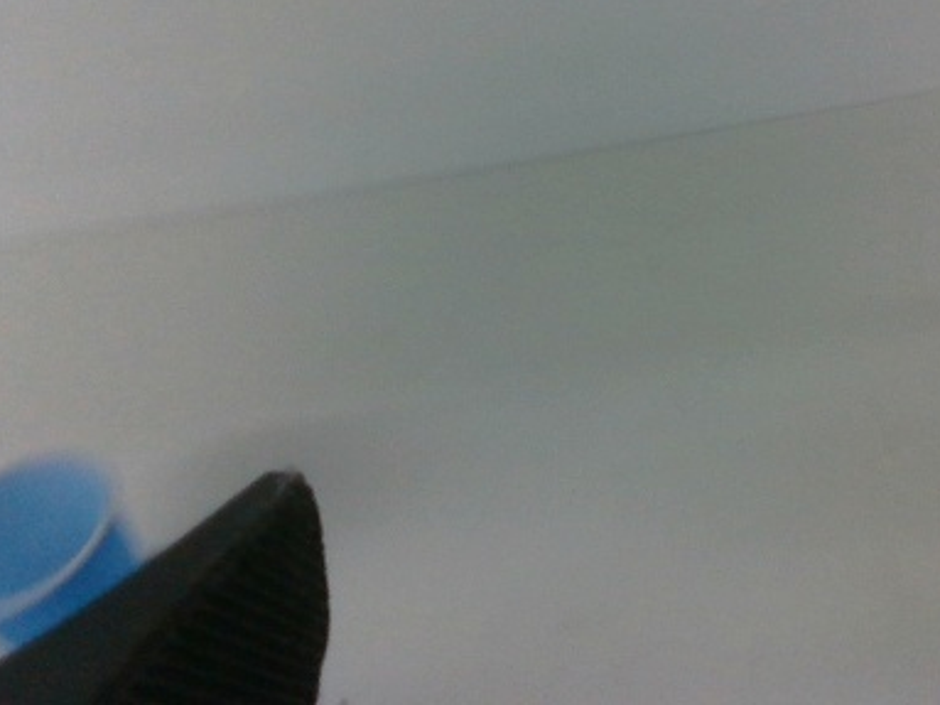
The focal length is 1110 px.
The cup located at (28, 549) - right of the hand or not? Yes or no?
No.

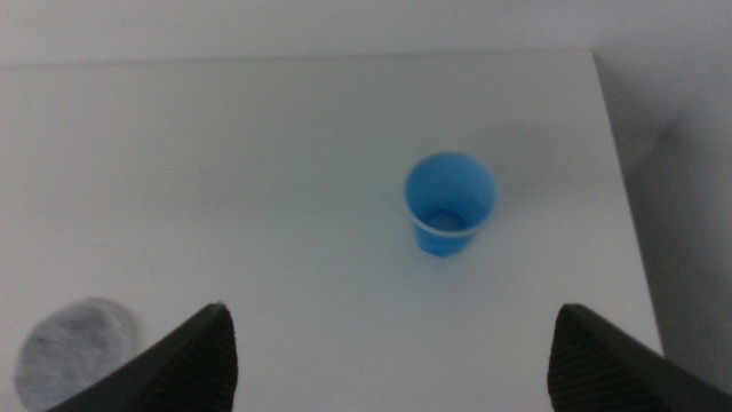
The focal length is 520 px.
The cup located at (451, 189) - right of the hand or not? Yes or no?
Yes.

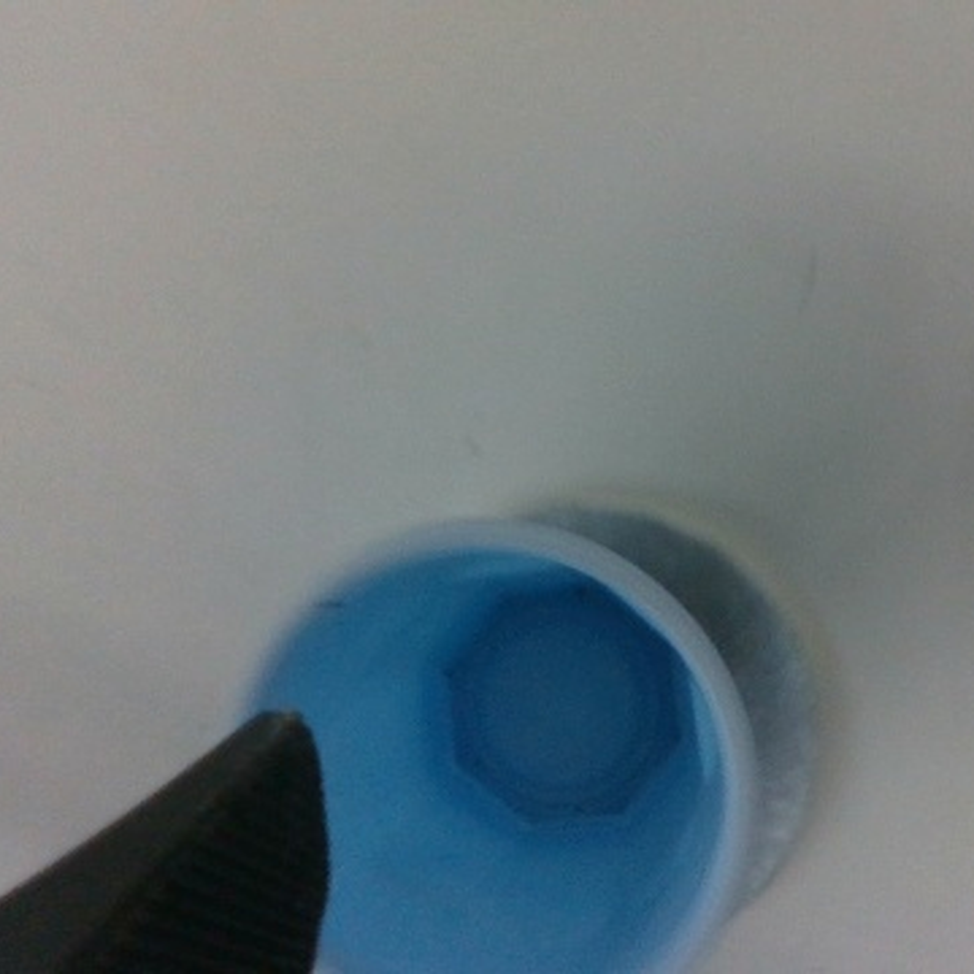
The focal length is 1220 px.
The cup located at (501, 675) - right of the hand or not? Yes or no?
No.

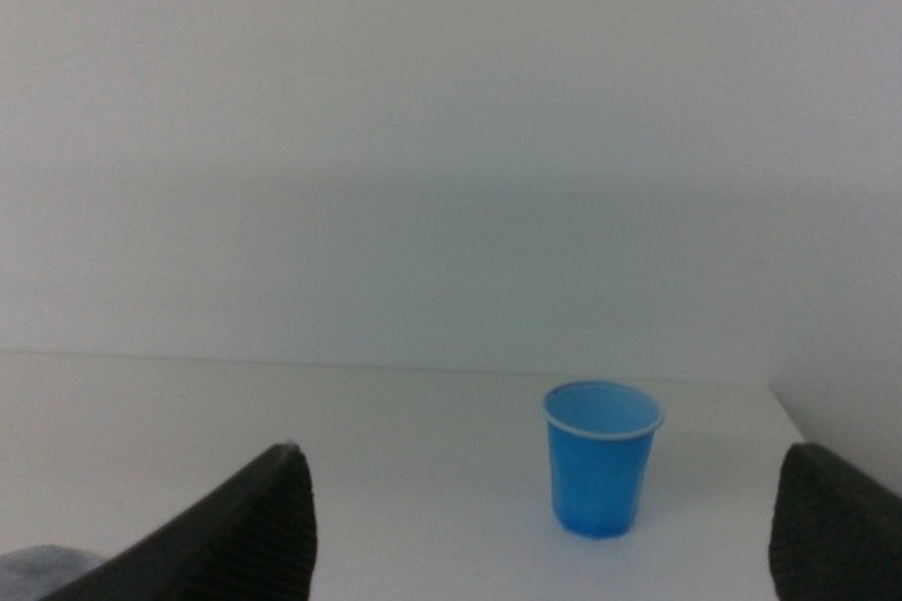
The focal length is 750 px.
The cup located at (603, 416) - right of the hand or not? Yes or no?
Yes.

